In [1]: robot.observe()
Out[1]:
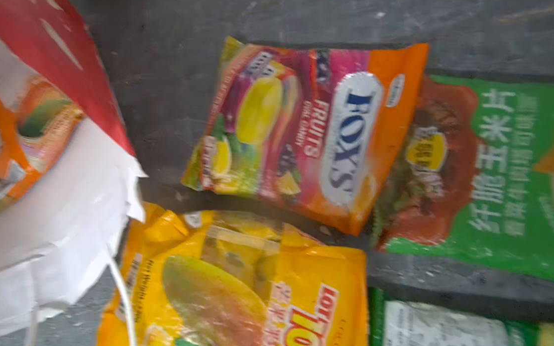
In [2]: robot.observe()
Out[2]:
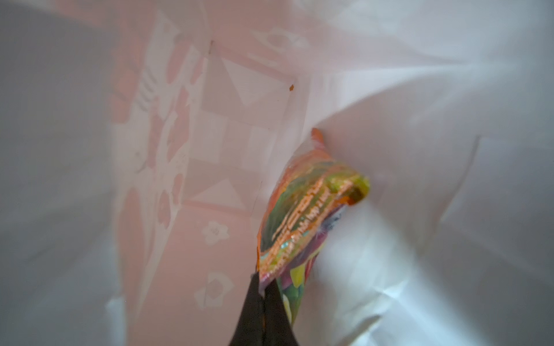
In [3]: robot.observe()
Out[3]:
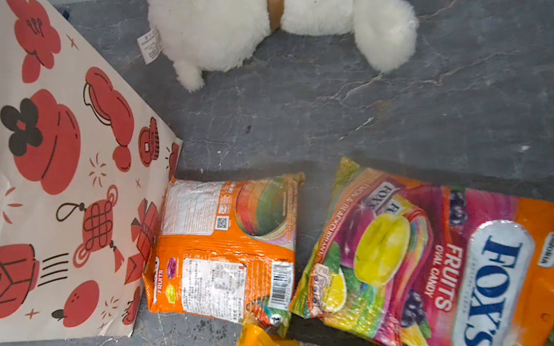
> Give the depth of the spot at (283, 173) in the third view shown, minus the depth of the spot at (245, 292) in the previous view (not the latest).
6.1 inches.
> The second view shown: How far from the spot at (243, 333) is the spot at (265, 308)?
0.5 inches.
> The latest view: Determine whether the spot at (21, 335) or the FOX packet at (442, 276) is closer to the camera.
The spot at (21, 335).
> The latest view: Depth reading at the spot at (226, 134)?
14.5 inches.
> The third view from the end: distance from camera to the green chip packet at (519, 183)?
9.7 inches.
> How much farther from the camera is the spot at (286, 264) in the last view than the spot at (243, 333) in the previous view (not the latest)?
8.6 inches.
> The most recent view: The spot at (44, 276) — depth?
7.3 inches.
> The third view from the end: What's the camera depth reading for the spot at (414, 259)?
10.5 inches.
